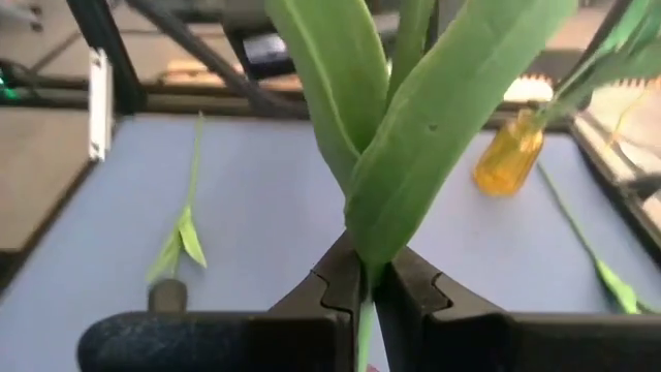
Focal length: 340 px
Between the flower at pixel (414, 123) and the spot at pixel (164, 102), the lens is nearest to the flower at pixel (414, 123).
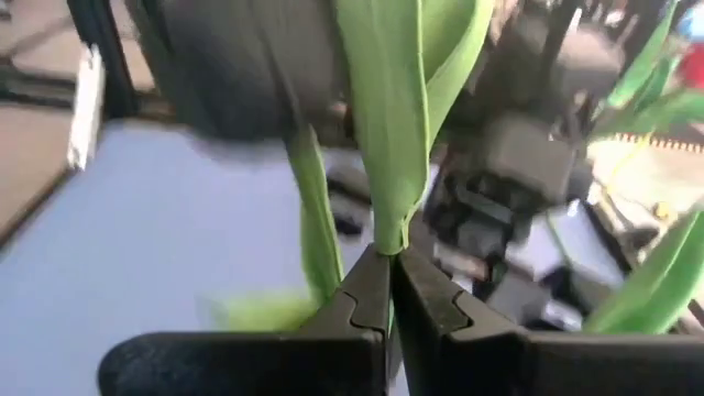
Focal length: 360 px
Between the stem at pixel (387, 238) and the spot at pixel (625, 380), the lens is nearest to the spot at pixel (625, 380).
